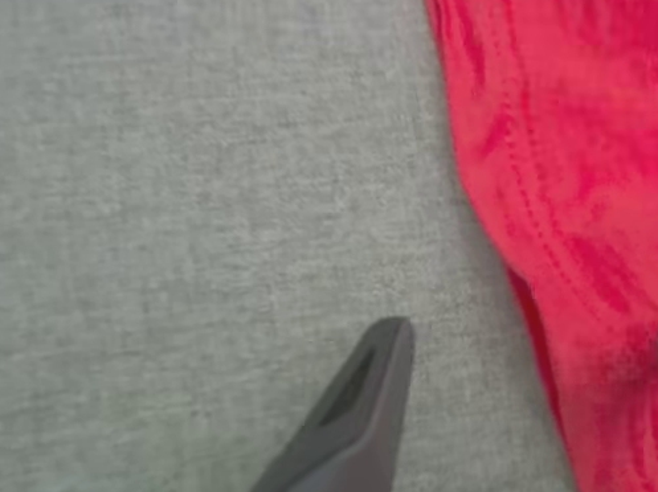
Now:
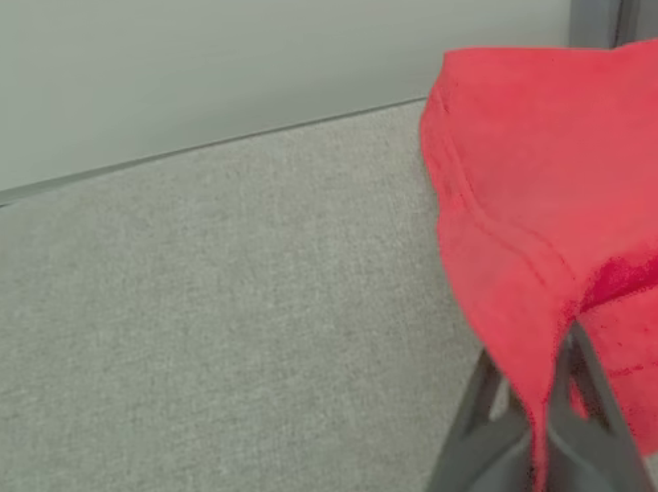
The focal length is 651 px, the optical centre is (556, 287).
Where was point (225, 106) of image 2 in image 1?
out of view
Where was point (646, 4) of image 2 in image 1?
out of view
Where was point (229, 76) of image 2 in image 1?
out of view
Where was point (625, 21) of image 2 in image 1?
out of view
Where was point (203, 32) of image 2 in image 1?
out of view
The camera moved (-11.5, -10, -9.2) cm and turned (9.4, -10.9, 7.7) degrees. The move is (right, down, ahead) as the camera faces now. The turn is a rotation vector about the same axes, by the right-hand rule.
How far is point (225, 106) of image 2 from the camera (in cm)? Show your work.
In image 1: out of view, so can't triangulate
Depth by eye ≈ 63.6 cm
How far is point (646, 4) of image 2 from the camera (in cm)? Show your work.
In image 1: out of view, so can't triangulate
Depth by eye ≈ 65.4 cm
